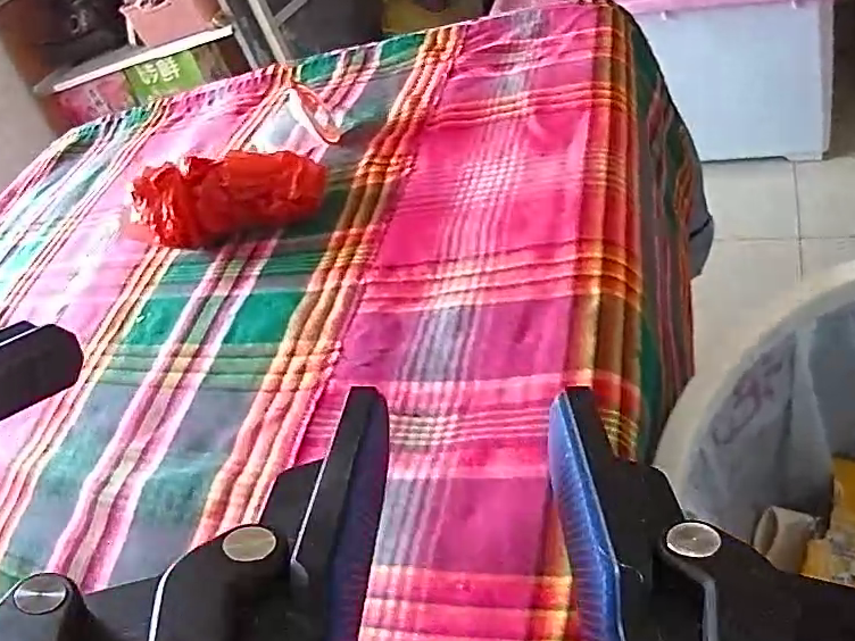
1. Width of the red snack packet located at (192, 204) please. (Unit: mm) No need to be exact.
41 millimetres
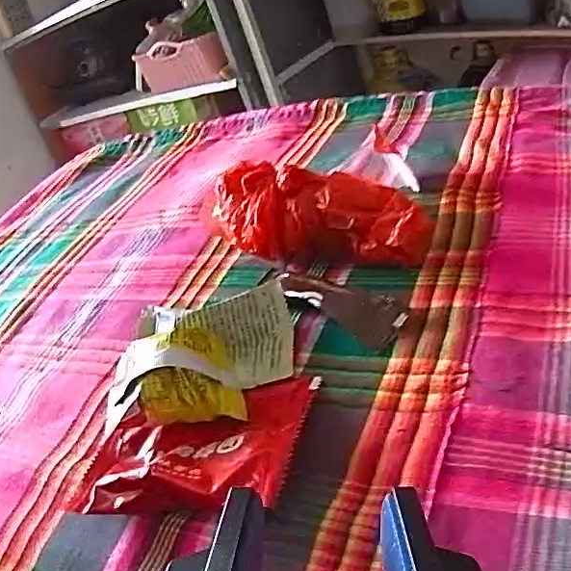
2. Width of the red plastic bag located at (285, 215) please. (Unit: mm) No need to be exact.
42 millimetres
